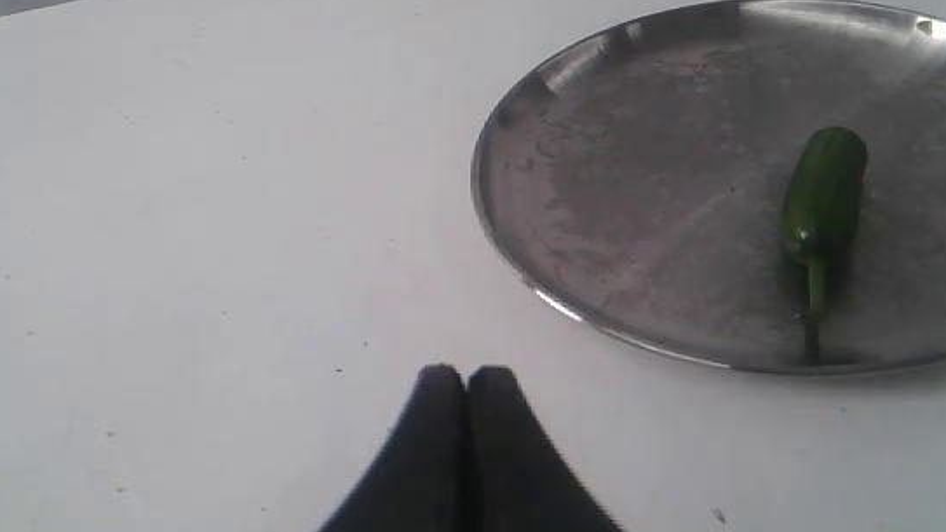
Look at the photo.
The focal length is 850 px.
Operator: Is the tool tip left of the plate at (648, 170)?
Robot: yes
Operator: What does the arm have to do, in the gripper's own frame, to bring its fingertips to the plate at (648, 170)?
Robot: right: 0.086 m, down: 0.051 m, forward: 0.267 m
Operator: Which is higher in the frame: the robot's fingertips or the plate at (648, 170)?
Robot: the plate at (648, 170)
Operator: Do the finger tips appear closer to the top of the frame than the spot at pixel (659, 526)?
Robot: yes
